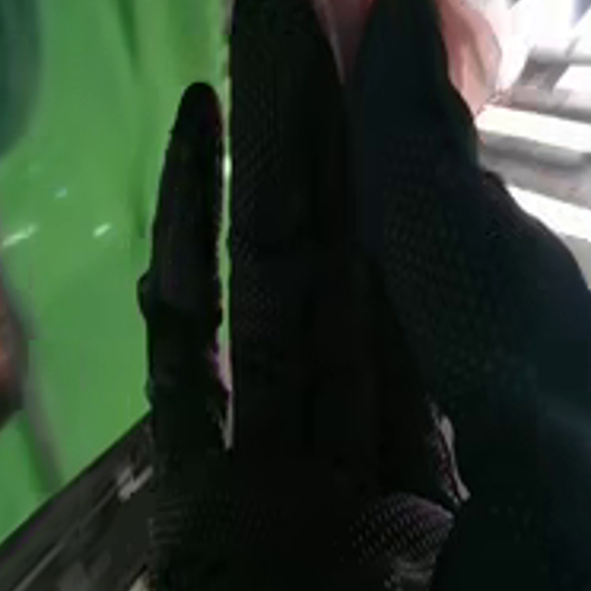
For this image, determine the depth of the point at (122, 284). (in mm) 1293
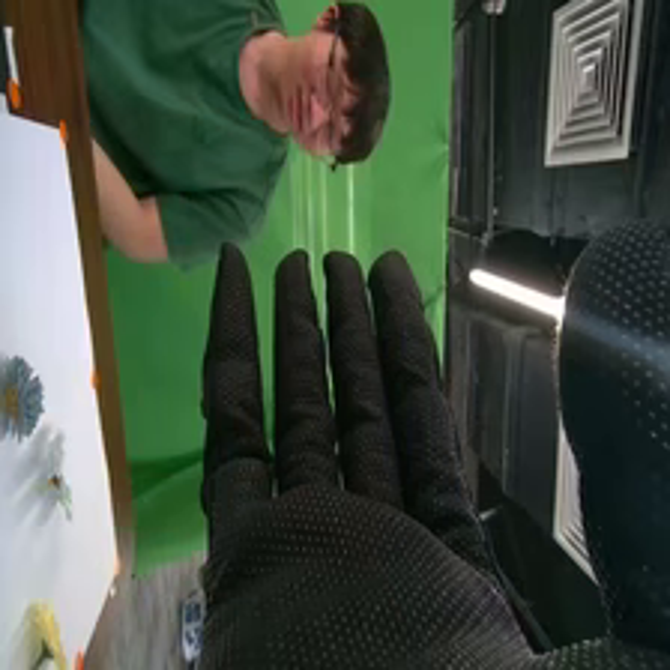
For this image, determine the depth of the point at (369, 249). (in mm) 1268
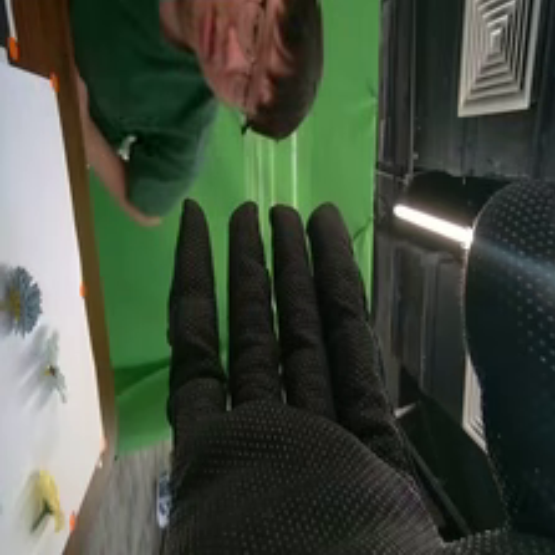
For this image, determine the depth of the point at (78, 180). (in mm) 374
